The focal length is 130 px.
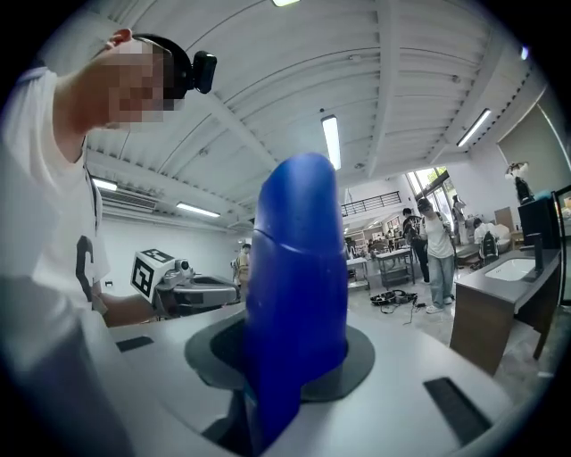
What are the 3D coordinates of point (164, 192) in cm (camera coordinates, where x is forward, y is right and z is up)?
(231.6, -258.6, 90.7)

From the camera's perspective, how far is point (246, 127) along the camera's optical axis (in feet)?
5.075

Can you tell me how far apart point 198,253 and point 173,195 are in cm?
203.7

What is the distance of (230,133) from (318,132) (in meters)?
1.353

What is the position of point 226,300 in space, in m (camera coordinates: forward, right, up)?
(0.189, -0.088, -0.104)

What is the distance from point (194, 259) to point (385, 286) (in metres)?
5.307

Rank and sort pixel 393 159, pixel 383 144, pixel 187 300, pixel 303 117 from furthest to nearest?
pixel 393 159
pixel 383 144
pixel 303 117
pixel 187 300

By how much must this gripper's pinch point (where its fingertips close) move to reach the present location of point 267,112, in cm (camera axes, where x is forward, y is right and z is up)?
(128.2, -19.2, 161.8)

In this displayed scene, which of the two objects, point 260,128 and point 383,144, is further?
point 383,144

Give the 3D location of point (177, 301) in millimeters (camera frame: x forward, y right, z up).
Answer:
(172, -170, -110)

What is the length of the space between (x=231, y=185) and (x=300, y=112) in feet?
6.692

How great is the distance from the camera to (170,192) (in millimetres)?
2369

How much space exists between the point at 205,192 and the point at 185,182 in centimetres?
55.2

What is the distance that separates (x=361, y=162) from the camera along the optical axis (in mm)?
2646

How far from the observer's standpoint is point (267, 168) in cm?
252.1

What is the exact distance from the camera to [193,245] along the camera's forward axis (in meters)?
3.750

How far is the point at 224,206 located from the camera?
341.8 centimetres

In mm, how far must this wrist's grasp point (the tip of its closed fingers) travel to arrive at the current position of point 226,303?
128

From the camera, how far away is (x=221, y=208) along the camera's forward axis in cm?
350.2

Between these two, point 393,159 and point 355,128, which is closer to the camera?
point 355,128

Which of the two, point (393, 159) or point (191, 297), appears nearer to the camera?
point (191, 297)

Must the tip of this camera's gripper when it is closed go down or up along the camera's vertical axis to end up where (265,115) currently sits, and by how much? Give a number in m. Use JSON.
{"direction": "up", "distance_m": 1.603}

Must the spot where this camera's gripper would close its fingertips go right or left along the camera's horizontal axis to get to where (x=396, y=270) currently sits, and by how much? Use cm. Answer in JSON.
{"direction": "right", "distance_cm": 276.4}

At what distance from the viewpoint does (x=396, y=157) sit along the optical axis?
8.017 ft

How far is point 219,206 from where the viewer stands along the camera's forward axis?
3378 mm

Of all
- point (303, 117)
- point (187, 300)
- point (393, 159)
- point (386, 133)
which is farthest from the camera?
point (393, 159)

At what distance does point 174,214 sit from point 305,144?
157.18 inches
